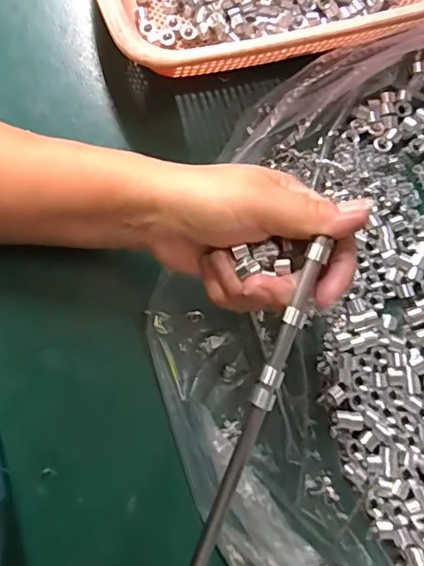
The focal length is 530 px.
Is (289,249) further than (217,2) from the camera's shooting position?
No

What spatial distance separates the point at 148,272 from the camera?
15.17 inches

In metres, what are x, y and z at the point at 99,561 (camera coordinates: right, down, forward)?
(-0.075, 0.165, 0.372)

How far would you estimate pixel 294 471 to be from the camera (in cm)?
37.8

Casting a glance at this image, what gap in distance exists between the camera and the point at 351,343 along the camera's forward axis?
39.3 cm

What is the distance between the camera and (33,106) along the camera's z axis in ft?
1.25

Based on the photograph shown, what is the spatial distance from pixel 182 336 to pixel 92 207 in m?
0.12

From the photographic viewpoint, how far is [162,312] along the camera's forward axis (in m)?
0.38

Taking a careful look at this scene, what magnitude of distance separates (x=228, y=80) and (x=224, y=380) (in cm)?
22.2

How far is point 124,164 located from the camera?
303 mm

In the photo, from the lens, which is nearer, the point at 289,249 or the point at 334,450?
the point at 289,249

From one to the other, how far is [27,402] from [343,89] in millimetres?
315

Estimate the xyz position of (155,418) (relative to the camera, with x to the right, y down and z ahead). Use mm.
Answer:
(-41, 82, 371)

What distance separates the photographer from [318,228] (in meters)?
0.29

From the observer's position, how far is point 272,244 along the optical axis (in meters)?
0.31

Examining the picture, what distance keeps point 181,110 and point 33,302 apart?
7.22 inches

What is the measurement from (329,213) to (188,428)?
0.538 feet

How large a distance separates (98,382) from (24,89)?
227mm

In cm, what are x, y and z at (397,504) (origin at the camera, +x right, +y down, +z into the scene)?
(10.8, 12.6, 38.6)

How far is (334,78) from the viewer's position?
0.39 m
